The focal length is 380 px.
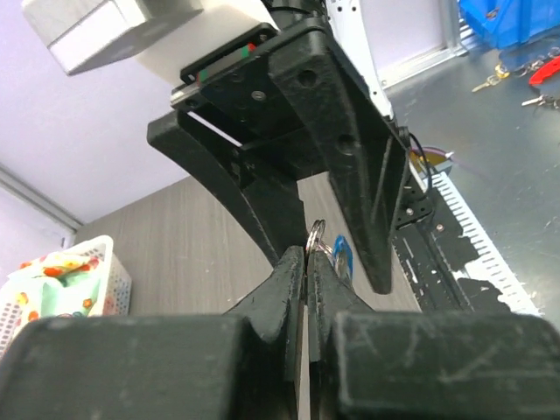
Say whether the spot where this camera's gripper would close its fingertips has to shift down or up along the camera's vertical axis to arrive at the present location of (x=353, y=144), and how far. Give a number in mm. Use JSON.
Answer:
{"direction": "up", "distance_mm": 46}

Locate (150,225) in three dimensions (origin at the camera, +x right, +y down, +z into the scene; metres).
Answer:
(-0.293, 0.035, 0.883)

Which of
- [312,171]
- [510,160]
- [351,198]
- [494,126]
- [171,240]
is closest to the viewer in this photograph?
[351,198]

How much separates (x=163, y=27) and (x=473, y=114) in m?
0.666

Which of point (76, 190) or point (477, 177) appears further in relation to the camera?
point (76, 190)

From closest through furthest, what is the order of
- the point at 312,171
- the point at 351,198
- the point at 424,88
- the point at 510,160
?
the point at 351,198, the point at 312,171, the point at 510,160, the point at 424,88

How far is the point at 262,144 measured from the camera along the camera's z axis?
20.1 centimetres

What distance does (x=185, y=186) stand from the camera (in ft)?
3.003

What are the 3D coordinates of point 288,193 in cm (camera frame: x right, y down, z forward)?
(0.5, -1.0, 22.5)

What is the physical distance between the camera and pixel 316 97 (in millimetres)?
144

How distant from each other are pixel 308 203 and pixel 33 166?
0.642 m

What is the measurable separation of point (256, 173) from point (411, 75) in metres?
0.721

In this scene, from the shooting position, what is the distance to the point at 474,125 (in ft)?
2.117

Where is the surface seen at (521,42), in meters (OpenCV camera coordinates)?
(0.479, -0.332, 0.707)

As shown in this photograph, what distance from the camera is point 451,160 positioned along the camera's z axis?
2.041 feet

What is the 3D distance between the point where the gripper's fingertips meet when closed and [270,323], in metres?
0.072

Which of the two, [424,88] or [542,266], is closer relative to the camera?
[542,266]

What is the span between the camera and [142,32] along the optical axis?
0.421ft

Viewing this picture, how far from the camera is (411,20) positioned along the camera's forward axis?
762mm

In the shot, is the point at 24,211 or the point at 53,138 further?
the point at 24,211

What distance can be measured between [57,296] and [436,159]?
0.672 metres

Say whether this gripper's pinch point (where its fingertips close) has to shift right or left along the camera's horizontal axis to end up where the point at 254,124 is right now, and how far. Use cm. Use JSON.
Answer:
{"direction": "left", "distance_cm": 2.2}

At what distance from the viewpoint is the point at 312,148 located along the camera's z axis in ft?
0.675

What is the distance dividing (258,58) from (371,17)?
0.713 metres

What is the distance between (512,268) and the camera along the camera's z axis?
0.478 m

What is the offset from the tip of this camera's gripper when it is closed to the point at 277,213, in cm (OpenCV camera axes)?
(-1.1, -1.7, 5.8)

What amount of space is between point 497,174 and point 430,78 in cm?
30.0
